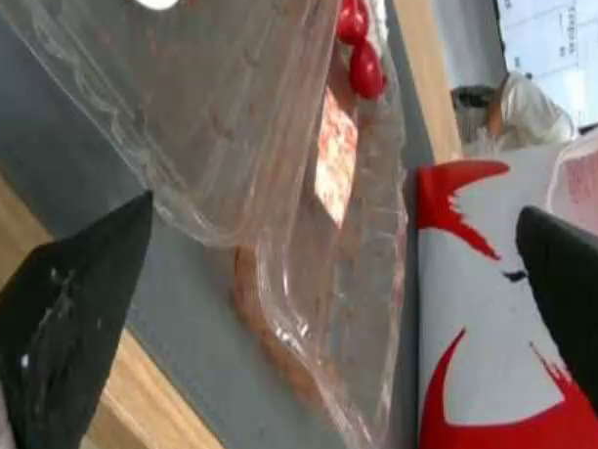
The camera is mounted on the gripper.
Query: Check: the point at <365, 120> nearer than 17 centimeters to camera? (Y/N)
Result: N
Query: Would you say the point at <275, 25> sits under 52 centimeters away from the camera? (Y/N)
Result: Y
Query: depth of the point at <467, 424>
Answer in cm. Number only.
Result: 30.8
